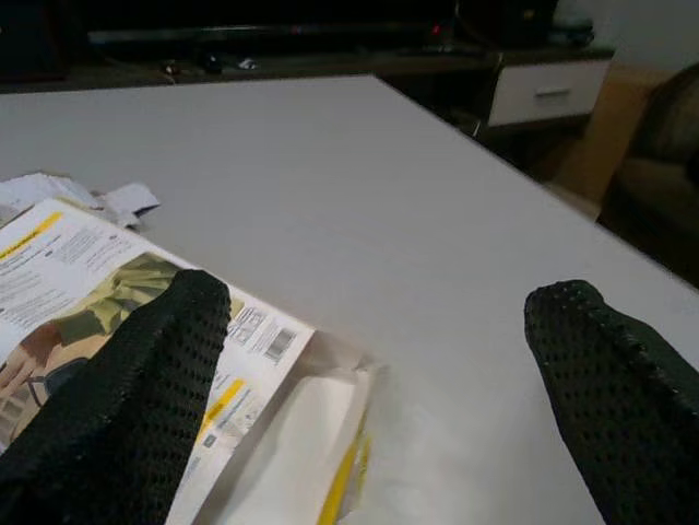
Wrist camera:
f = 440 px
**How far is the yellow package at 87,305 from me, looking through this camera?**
17.9 cm

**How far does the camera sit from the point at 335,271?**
29.0 cm

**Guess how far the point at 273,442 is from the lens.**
18.6 cm

